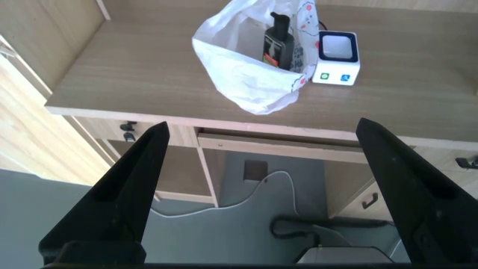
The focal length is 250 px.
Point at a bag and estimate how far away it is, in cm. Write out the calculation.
Pixel: (259, 86)
Opposite edges: (199, 57), (317, 57)
Size in pixels = 317 - 199 = 118 px
Actual size ~ 24.1 cm
Depth = focal length * actual size / size in pixels = 250 * 24.1 / 118 = 51.1 cm
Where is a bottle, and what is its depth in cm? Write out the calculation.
Pixel: (278, 38)
Opposite edges: (264, 39), (294, 42)
Size in pixels = sqrt((294 - 264)**2 + (42 - 39)**2) = 30 px
Actual size ~ 6.4 cm
Depth = focal length * actual size / size in pixels = 250 * 6.4 / 30 = 53.3 cm
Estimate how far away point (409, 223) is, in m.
0.09
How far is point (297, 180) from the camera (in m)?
1.20
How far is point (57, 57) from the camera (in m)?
0.58
